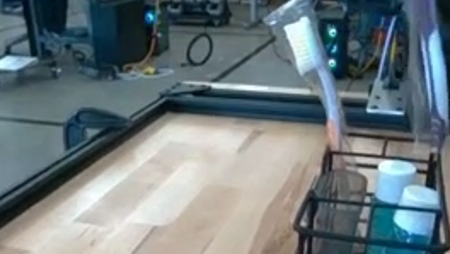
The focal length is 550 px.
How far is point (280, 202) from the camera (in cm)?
52.1
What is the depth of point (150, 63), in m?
3.936
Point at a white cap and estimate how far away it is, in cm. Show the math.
Pixel: (398, 171)
Endpoints: (392, 204), (398, 161)
Size in pixels = sqrt((398 - 392)**2 + (204 - 161)**2) = 43 px
Physical size ~ 2.7 cm
Distance = focal length * physical size / size in pixels = 550 * 2.7 / 43 = 34.5 cm
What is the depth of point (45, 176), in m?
0.534
